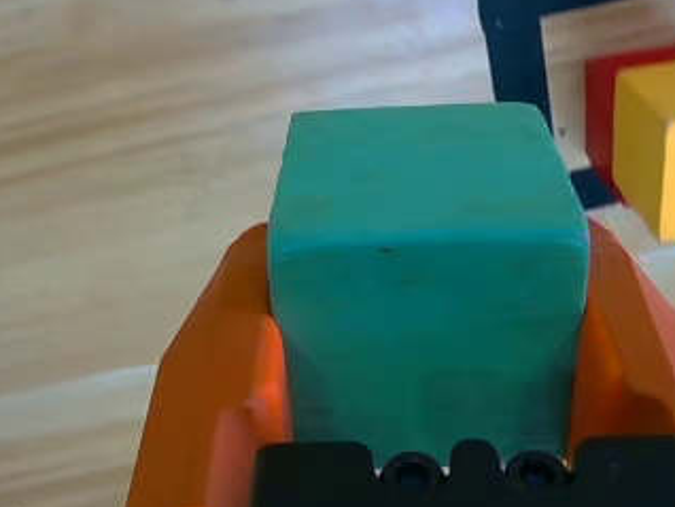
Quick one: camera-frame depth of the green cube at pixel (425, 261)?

I'd estimate 11 centimeters.

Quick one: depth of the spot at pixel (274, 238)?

I'd estimate 11 centimeters.

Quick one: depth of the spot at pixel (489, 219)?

I'd estimate 11 centimeters.

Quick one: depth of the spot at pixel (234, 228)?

I'd estimate 32 centimeters.

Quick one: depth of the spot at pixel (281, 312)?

I'd estimate 11 centimeters.

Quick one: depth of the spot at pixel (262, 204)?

I'd estimate 32 centimeters.

